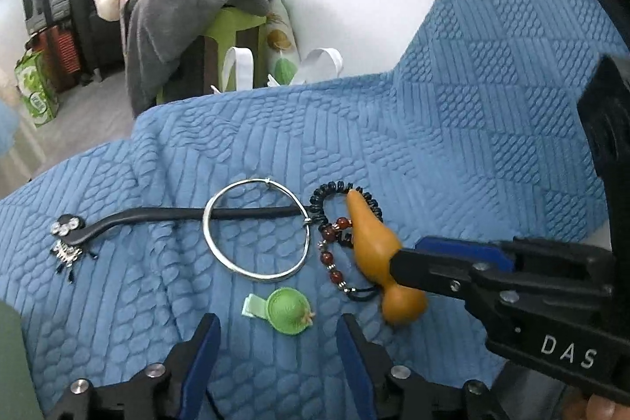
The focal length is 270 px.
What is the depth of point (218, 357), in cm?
12.3
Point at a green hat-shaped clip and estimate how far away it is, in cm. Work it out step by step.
Location: (286, 308)
Edges: (251, 294), (312, 322)
Apparent size = √((312 − 251)² + (322 − 294)²) = 67 px
Real size ≈ 3.5 cm
Distance = focal length × real size ÷ apparent size = 270 × 3.5 ÷ 67 = 14.1 cm
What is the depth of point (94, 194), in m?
0.164
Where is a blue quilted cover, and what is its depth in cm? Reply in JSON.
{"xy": [467, 142], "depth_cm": 24.9}
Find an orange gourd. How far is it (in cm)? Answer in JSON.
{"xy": [374, 241], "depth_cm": 14.5}
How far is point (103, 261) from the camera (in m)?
0.141
